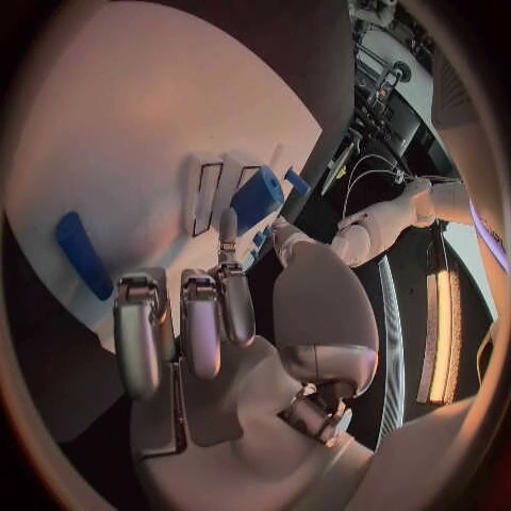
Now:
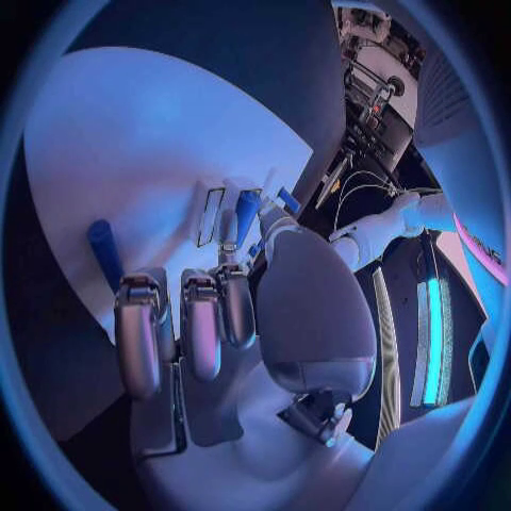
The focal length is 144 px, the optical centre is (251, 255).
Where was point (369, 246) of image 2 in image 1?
[380, 235]
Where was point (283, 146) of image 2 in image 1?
[291, 120]
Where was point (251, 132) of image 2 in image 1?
[255, 98]
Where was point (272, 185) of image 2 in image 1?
[279, 164]
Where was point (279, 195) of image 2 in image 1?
[286, 176]
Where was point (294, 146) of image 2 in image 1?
[303, 121]
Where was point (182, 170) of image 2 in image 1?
[168, 142]
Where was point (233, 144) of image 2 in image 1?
[233, 110]
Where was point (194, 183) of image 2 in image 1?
[185, 158]
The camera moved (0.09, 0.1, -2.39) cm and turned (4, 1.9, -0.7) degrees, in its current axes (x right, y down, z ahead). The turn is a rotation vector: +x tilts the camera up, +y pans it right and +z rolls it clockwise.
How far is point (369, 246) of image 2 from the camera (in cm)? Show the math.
In image 1: (380, 235)
Lens distortion: too large to triangulate
Depth ≈ 33.1 cm
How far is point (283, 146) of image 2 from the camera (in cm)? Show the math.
In image 1: (291, 120)
Lens distortion: too large to triangulate
Depth ≈ 17.3 cm
